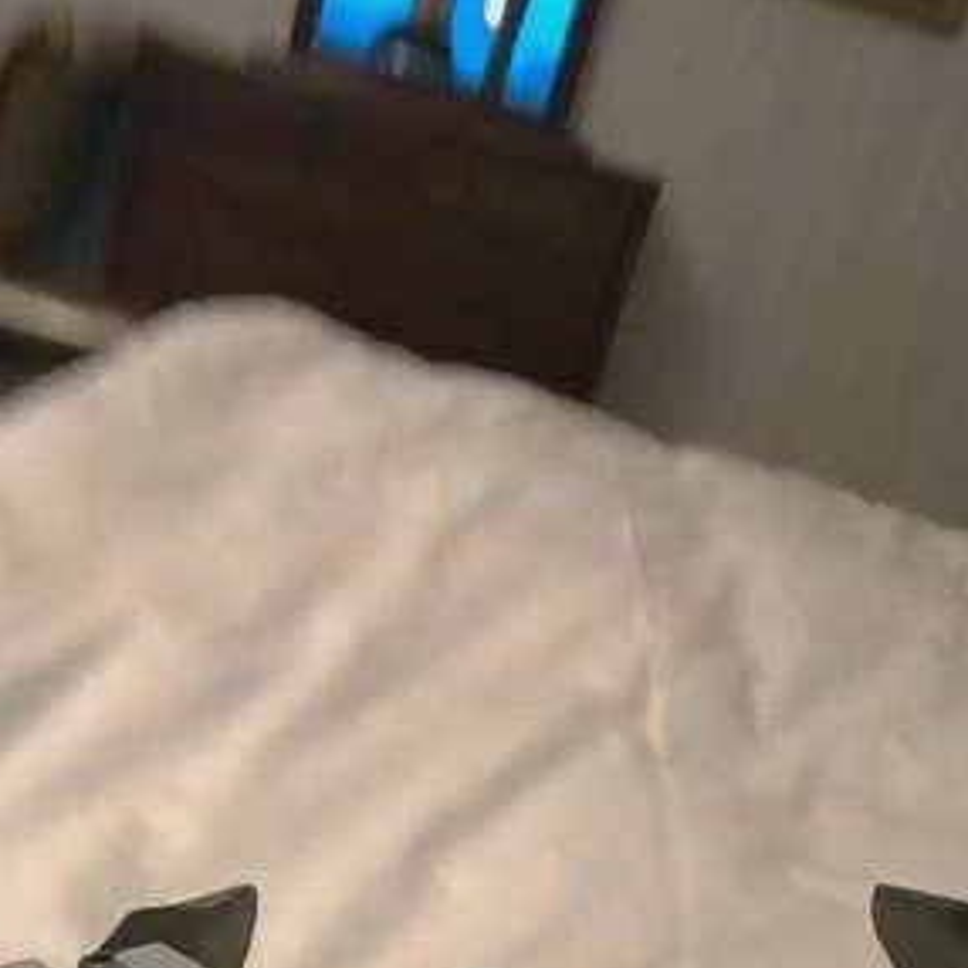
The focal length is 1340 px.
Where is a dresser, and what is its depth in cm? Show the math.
Pixel: (441, 225)
Edge pixels: (126, 168), (631, 267)
Size in pixels = sqrt((631 - 126)^2 + (267 - 168)^2) = 515 px
Actual size: about 109.6 cm
Depth = focal length * actual size / size in pixels = 1340 * 109.6 / 515 = 285.2 cm
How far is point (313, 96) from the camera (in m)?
2.784
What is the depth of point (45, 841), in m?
0.505
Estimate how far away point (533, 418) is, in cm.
138.7
